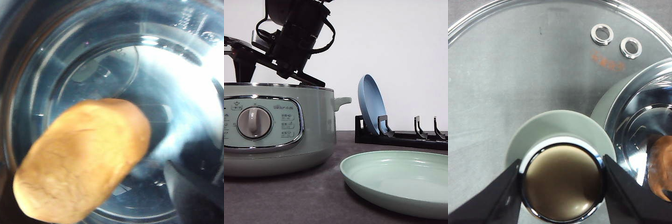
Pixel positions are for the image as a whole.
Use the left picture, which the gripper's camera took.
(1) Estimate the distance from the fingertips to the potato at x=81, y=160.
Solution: The fingertips are 1.7 cm from the potato at x=81, y=160.
